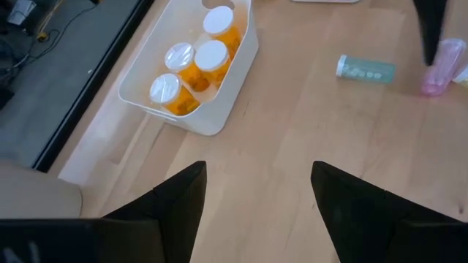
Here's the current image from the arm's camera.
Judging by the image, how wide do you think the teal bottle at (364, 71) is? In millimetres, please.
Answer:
Approximately 25 millimetres.
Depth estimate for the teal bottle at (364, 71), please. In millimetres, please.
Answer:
It's about 296 millimetres away.
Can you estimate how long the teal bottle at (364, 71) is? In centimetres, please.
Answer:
About 6.7 centimetres, I think.
